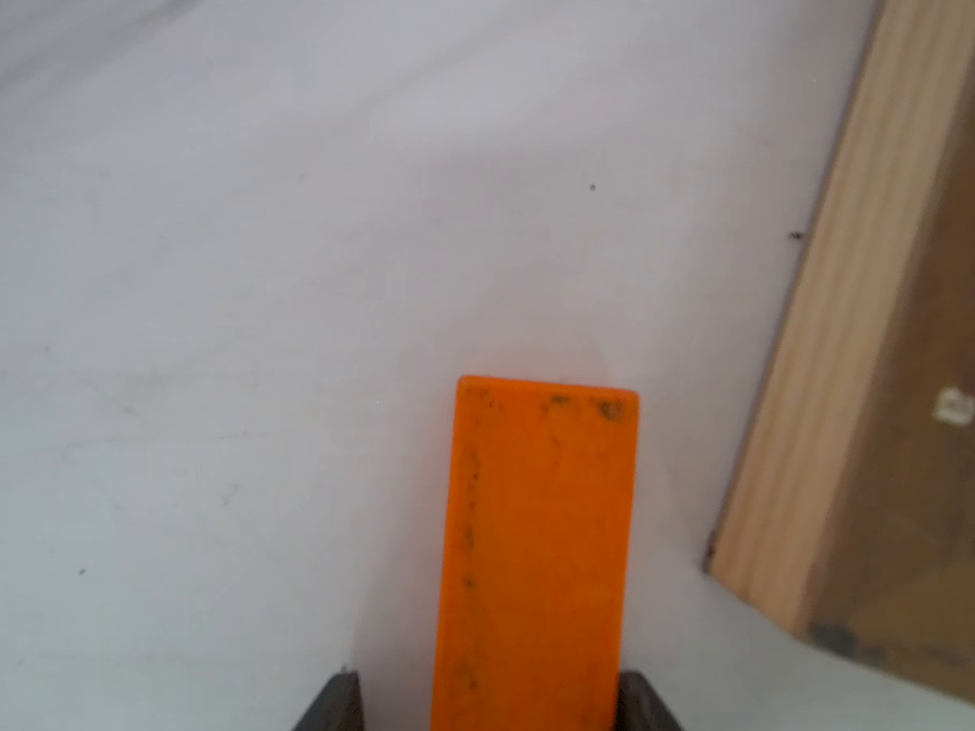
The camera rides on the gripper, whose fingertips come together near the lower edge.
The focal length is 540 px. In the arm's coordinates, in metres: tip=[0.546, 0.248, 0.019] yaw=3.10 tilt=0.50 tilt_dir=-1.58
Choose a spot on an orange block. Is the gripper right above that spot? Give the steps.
Orange block: at (532, 608)
Where the gripper would land: (484, 712)
Error right in the picture ≈ 0.007 m
Error up in the picture ≈ 0.021 m
Picture right, in the arm's axes = (cos(yaw), sin(yaw)) = (cos(3.10), sin(3.10)) = (-0.999, 0.042)
Picture up, in the arm's axes = (-sin(yaw), cos(yaw)) = (-0.042, -0.999)
Move = error right · picture right + error up · picture up = 0.007 · (-0.999, 0.042) + 0.021 · (-0.042, -0.999) = (-0.008, -0.021) m
Goal = tip + move = (0.546, 0.248) + (-0.008, -0.021) = (0.538, 0.227) m
Length of the move = √((-0.008)² + (-0.021)²) = 0.022 m
Lined up (within 0.02 m)? 0.022 ≥ 0.02, so no
